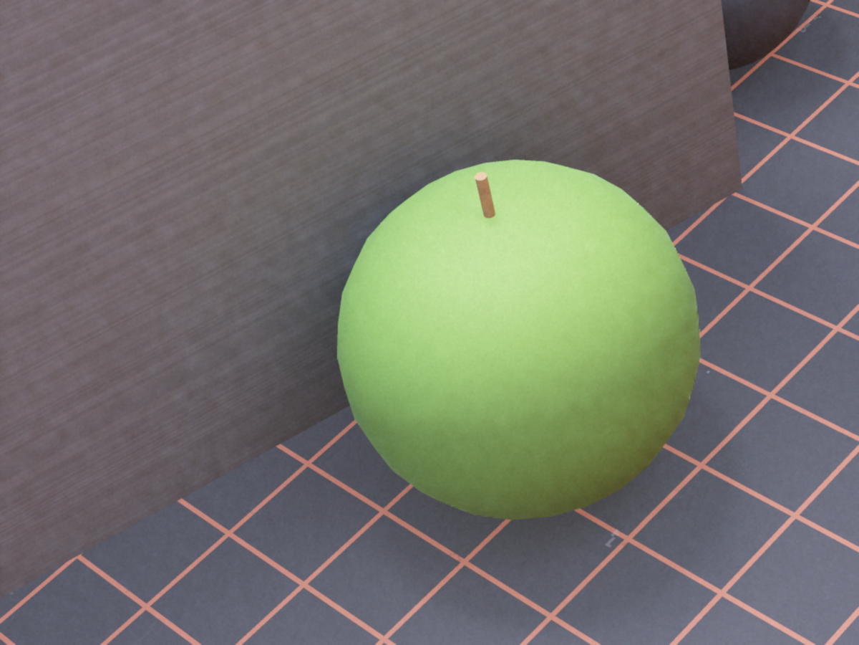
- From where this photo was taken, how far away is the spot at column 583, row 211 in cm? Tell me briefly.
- 40.7 cm.
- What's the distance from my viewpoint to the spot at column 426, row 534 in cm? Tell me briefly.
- Close to 44.4 cm.
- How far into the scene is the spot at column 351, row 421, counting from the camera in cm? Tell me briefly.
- Somewhere near 47.4 cm.
